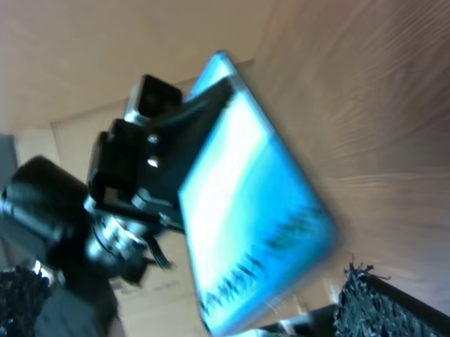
Query: Approach-axis distance from fingertips to the phone located at [260, 227], please. No need to be exact. Write numbers in words.
Result: thirty millimetres
Query: Looking at the image, how far left or right of the fingertips is the phone located at [260, 227]? No need to be exact. Write numbers in words.
Result: right: twenty-six millimetres
